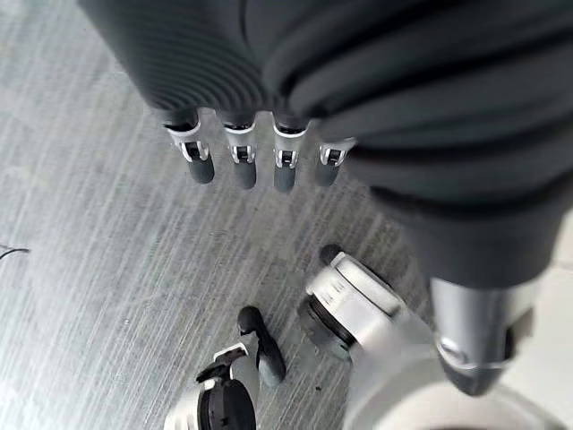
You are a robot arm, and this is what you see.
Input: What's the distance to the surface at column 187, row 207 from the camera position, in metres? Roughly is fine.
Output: 0.67
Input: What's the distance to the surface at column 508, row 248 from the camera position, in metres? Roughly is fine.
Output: 0.06
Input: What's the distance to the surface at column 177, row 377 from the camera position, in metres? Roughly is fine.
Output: 0.69
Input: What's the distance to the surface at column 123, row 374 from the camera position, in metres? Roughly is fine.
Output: 0.72
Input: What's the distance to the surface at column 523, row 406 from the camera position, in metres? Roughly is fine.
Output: 0.13
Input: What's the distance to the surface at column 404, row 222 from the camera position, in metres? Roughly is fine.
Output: 0.07
